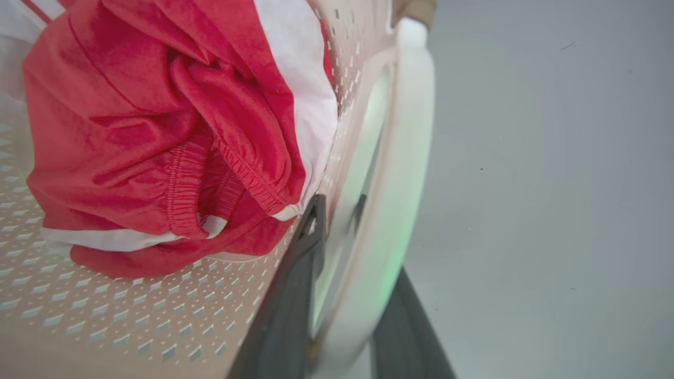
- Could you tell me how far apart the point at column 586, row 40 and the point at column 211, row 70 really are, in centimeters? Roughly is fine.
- 36 centimeters.
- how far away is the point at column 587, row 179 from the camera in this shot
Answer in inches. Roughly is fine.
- 10 inches.
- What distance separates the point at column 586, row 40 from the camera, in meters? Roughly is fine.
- 0.25 meters.
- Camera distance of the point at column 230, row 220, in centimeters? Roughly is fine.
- 20 centimeters.
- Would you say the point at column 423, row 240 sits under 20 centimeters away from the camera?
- No.
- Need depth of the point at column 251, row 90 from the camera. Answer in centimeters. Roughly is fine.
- 17 centimeters.
